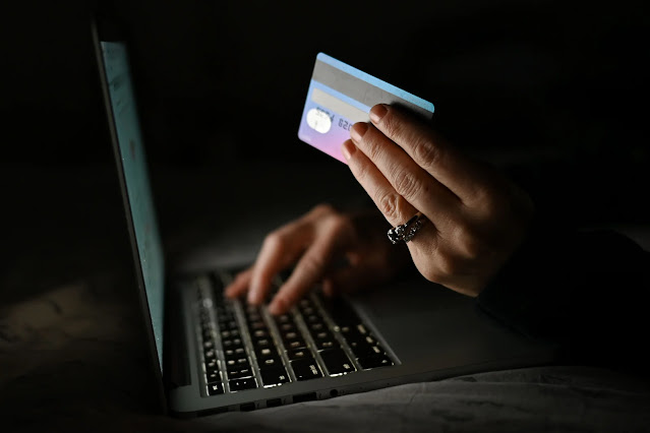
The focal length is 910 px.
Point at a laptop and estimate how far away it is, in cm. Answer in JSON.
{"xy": [287, 343], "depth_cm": 56.4}
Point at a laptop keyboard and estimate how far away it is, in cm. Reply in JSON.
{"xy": [279, 342], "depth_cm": 56.6}
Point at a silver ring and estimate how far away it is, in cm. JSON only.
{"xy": [406, 230], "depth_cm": 52.5}
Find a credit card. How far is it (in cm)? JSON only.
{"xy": [346, 104], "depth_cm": 54.2}
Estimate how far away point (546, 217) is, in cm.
52.9
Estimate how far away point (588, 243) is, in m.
0.55
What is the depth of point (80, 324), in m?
0.58
